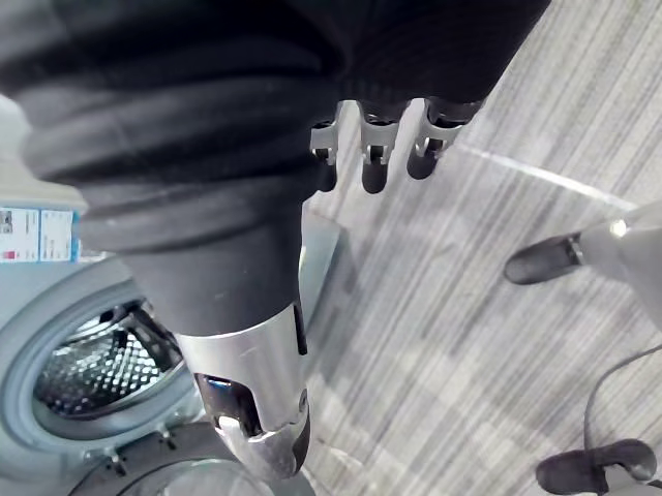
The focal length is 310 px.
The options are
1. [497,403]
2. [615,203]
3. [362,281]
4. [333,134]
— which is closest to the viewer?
[333,134]

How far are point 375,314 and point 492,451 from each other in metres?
0.35

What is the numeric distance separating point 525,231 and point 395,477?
2.098ft

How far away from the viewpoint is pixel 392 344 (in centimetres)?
73.3

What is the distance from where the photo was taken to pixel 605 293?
0.51 m

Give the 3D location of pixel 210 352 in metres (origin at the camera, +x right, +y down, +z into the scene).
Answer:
(-0.021, 0.018, 0.059)

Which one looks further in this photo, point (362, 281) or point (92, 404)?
point (362, 281)

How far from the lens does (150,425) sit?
1.956 ft

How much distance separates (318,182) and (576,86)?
658 millimetres

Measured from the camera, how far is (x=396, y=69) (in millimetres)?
62

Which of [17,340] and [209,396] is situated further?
[17,340]

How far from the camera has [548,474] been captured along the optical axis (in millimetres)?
559

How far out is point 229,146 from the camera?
0.05 metres

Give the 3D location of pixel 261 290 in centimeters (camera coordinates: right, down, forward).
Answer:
(-1.1, 0.6, 5.5)

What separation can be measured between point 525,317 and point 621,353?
0.461ft

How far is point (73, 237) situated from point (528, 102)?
2.329ft

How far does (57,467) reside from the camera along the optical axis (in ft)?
1.58

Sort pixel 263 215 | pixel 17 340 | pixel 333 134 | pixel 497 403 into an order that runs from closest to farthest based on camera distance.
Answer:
pixel 263 215 < pixel 333 134 < pixel 17 340 < pixel 497 403

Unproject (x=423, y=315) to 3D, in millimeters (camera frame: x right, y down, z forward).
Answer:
(221, 124, 683)

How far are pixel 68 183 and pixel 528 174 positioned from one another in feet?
2.16

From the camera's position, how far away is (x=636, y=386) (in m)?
0.49

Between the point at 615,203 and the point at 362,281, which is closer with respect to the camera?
the point at 615,203

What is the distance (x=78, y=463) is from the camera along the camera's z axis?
50.6 centimetres
